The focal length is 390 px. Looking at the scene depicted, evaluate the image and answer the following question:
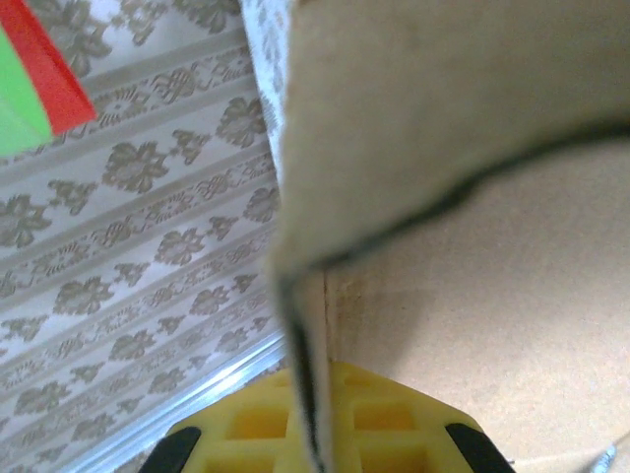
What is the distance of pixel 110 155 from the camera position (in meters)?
0.41

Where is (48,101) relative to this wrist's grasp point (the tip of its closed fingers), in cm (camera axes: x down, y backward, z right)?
(-9.0, -6.0, -11.0)

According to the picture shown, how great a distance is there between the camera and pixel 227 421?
0.07 metres

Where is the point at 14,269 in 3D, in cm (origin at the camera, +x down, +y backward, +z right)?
(3.7, -41.9, -33.5)

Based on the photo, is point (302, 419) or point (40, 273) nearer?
point (302, 419)

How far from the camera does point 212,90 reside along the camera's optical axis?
425 mm

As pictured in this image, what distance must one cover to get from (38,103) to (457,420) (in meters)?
0.18

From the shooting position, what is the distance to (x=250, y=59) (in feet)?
1.41

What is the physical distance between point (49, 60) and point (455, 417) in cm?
18.1

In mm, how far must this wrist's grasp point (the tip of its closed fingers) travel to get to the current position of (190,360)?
686

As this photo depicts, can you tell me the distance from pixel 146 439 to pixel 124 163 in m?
0.56

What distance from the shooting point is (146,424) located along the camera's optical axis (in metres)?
0.72

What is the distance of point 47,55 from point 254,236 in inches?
18.31

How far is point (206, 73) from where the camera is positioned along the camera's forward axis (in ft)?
1.35

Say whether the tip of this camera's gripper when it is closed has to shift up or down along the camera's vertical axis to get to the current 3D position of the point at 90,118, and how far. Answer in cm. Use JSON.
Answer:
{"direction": "up", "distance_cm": 9.0}

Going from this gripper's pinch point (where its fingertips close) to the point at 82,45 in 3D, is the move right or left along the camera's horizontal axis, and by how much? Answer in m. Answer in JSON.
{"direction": "left", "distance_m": 0.209}

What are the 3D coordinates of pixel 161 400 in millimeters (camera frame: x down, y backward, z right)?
(314, -730, -299)

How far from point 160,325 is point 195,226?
0.631 feet

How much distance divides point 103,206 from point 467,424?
46.4 cm

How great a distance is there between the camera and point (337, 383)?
0.08 m

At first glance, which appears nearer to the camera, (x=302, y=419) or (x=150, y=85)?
(x=302, y=419)

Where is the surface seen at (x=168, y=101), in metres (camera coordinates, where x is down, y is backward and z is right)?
(-0.143, -0.406, -0.159)

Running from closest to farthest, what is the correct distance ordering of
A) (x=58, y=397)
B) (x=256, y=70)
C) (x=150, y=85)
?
1. (x=150, y=85)
2. (x=256, y=70)
3. (x=58, y=397)

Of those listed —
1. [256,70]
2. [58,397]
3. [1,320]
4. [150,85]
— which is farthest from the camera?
[58,397]

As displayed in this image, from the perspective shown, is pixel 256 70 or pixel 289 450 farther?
pixel 256 70

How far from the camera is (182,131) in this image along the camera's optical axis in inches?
17.12

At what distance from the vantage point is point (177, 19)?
0.36 metres
